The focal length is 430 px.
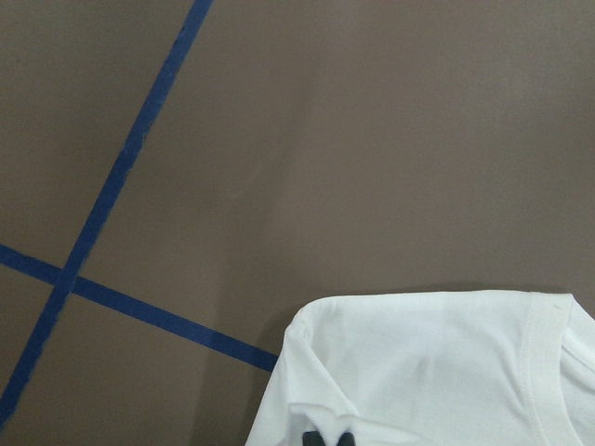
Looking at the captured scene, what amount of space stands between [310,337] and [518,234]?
0.146m

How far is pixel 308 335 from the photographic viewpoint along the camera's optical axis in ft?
0.784

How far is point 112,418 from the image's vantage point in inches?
9.13

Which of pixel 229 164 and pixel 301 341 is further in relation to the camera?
pixel 229 164

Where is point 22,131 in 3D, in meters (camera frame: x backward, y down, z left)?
(-0.240, -0.052, 0.153)

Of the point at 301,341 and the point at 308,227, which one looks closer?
the point at 301,341

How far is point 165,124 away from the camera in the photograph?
0.250 meters

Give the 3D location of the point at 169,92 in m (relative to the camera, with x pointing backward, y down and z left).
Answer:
(-0.252, -0.078, 0.075)

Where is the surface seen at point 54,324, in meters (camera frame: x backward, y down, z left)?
(-0.233, 0.054, 0.131)

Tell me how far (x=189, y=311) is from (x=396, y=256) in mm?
125

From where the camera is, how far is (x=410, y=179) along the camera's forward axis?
0.265m

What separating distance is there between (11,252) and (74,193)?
45 millimetres

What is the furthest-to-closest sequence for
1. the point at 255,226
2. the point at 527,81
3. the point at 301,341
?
the point at 527,81
the point at 255,226
the point at 301,341

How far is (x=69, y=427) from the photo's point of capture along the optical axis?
0.751 ft

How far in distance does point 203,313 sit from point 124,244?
5.8 cm

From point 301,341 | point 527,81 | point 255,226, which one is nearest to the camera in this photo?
point 301,341

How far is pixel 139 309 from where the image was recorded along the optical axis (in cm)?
23.8

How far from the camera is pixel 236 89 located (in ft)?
0.843

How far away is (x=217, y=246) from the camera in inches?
9.72

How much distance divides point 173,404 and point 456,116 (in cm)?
24.0

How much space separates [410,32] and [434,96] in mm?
44

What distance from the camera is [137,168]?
246 mm
